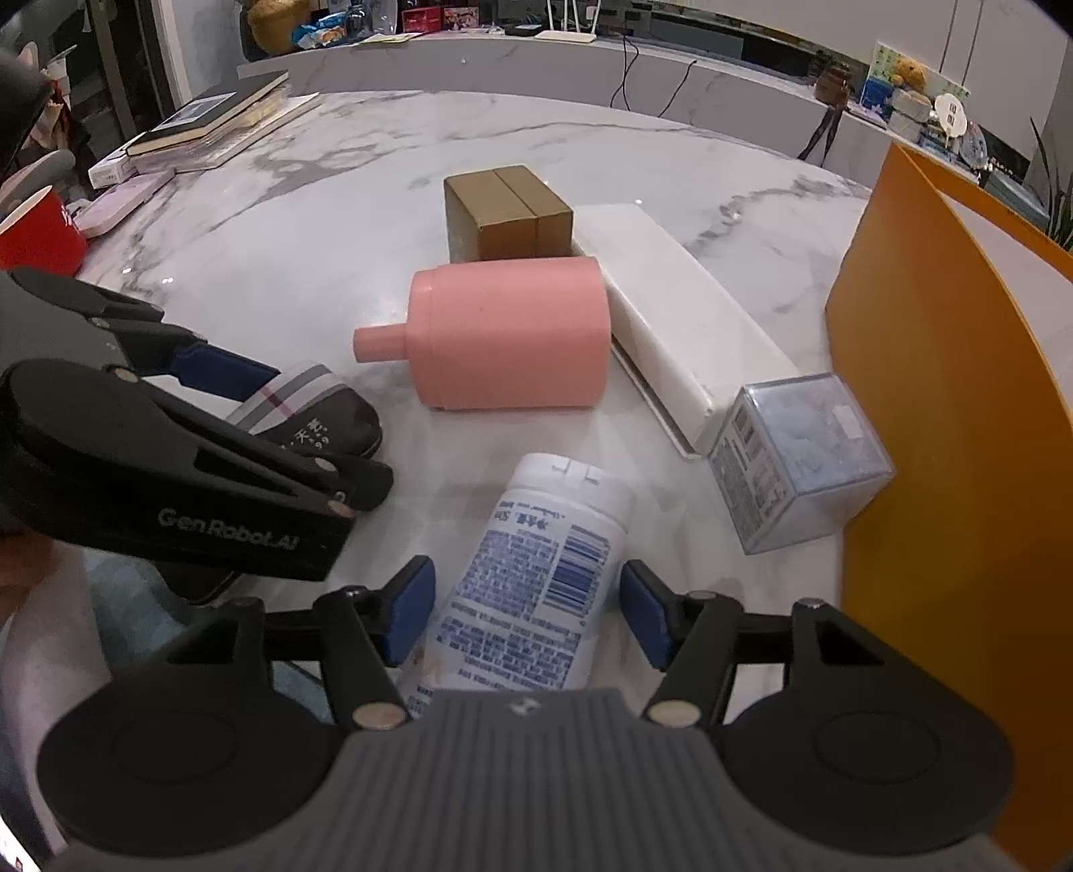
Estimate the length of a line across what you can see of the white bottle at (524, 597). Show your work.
Real size ≈ 4.1 cm
Endpoints: (466, 570), (598, 632)
Apparent size = √((598 − 466)² + (632 − 570)²) = 146 px
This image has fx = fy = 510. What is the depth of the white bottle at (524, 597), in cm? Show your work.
Depth = focal length × real size / apparent size = 510 × 4.1 / 146 = 14.3 cm
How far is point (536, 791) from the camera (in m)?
0.042
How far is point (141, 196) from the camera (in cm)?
36.4
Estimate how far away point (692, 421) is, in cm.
18.0
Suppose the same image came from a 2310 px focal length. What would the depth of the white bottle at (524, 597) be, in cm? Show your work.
Depth = focal length × real size / apparent size = 2310 × 4.1 / 146 = 64.9 cm
